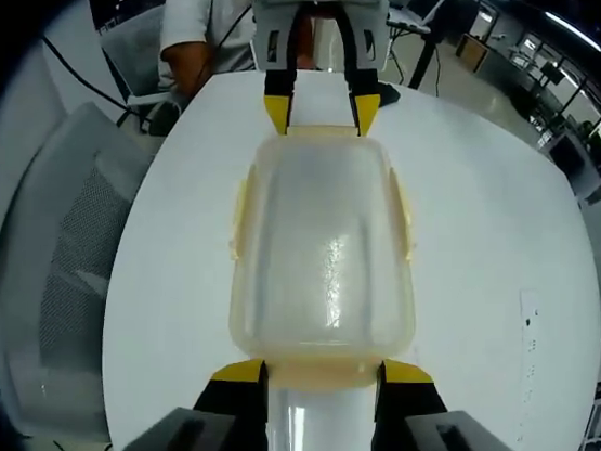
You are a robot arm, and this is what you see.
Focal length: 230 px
the spot at pixel (207, 267) camera range (cm): 23
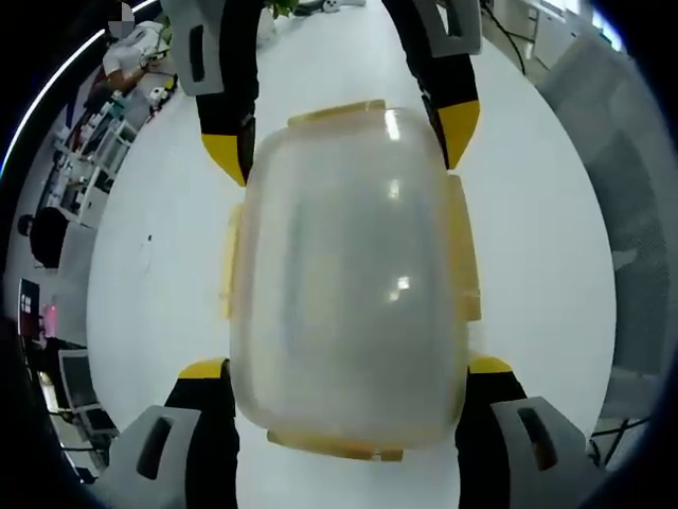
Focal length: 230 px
the spot at pixel (217, 317) camera range (cm): 18
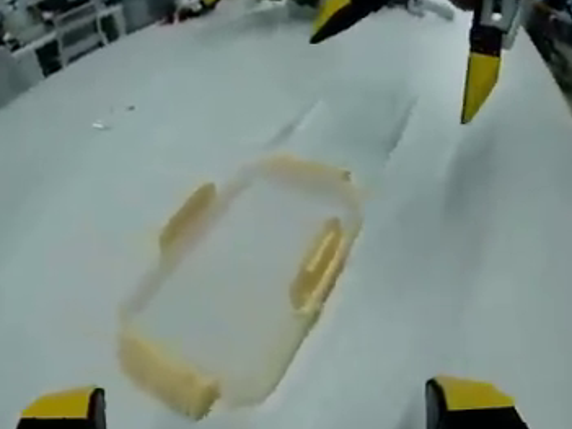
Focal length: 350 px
the white table at (30, 211) camera range (cm): 29
